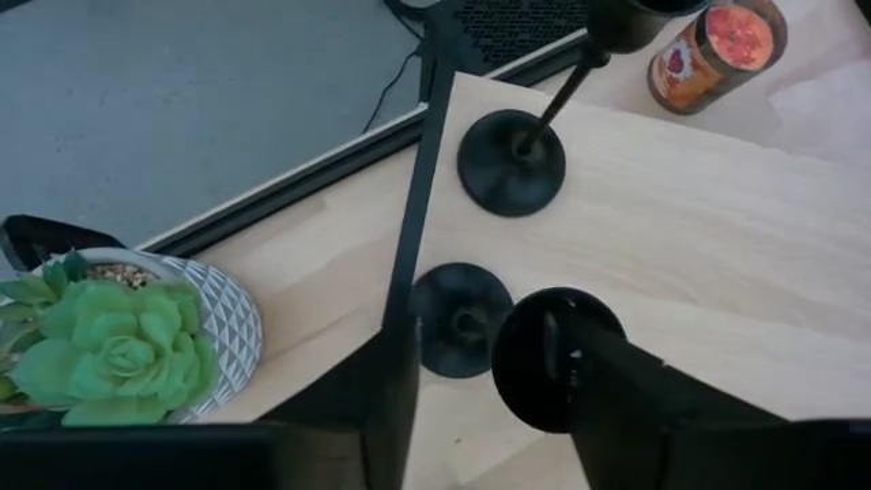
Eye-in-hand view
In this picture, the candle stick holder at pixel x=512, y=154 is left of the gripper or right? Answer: right
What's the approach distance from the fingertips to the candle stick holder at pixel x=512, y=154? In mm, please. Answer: 173 millimetres
